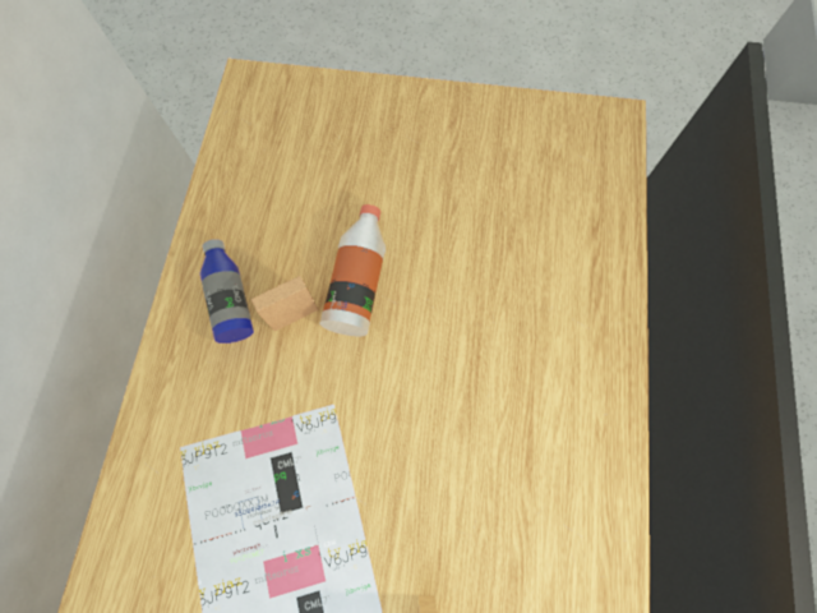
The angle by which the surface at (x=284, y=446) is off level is 0 degrees.
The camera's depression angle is 71 degrees.
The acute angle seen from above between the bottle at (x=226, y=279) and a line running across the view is 72 degrees.
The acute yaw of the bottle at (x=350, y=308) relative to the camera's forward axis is 13 degrees.
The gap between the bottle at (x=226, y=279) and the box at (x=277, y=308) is 0.02 m.
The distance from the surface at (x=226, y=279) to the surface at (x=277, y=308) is 0.10 m.
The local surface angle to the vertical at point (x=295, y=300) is 1 degree.
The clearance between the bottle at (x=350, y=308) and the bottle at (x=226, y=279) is 0.09 m.
